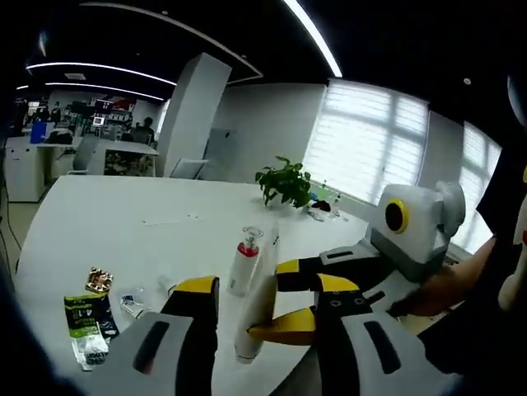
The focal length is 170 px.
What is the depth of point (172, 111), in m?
2.444
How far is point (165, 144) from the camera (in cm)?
250.2
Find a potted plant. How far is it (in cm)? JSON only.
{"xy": [286, 181], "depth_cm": 105.7}
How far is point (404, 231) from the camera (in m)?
0.099
